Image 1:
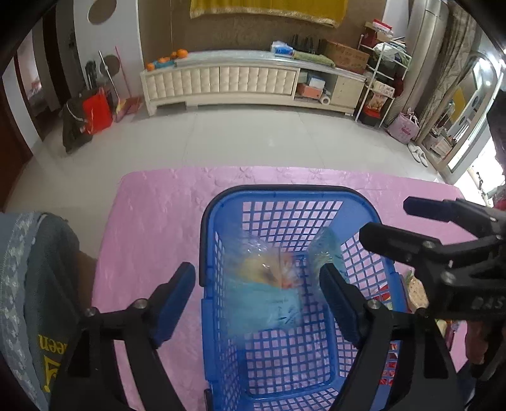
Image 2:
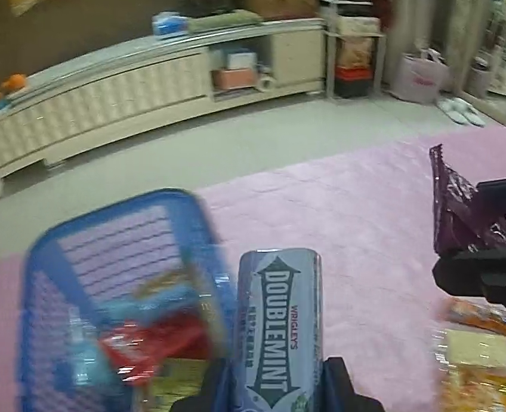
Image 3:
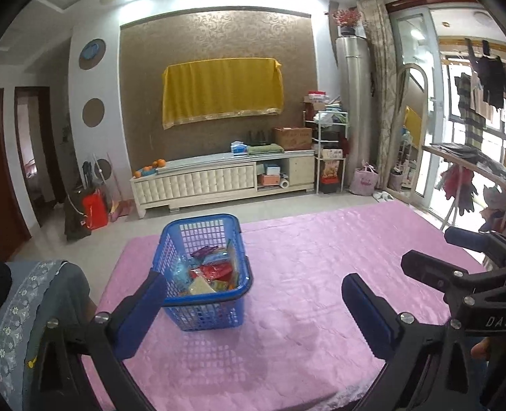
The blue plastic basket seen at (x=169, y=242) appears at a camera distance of 0.394 m.
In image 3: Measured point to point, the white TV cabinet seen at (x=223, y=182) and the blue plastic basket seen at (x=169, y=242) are 1.192 m apart.
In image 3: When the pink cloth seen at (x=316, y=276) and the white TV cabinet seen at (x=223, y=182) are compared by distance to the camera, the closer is the pink cloth.
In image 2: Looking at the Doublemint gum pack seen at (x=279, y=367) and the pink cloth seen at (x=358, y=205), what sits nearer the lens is the Doublemint gum pack.
